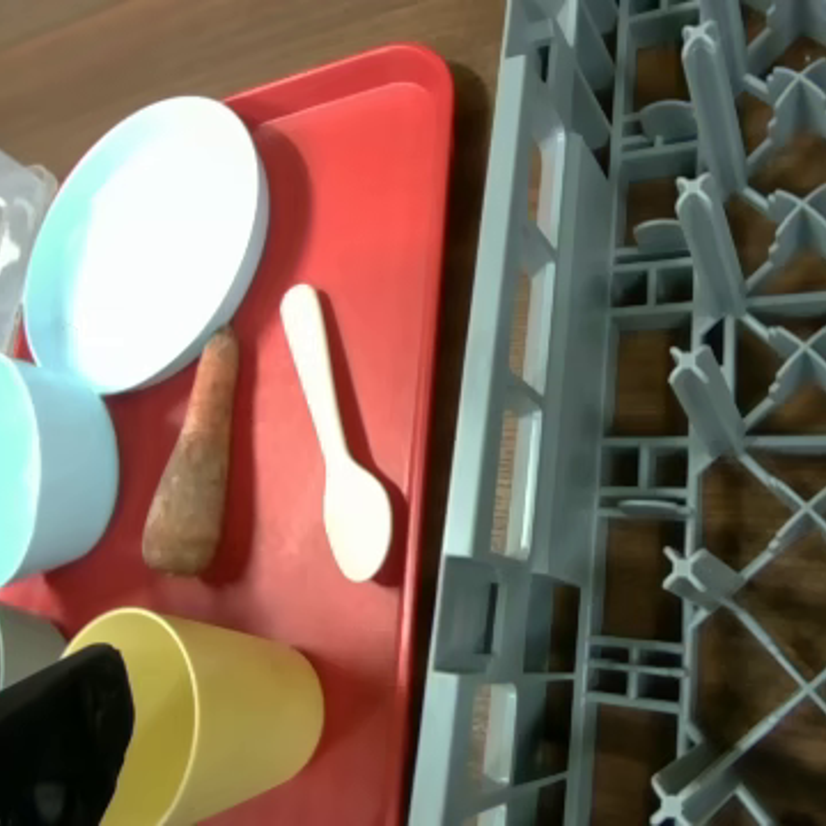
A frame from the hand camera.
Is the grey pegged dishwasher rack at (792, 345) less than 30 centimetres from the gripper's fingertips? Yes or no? yes
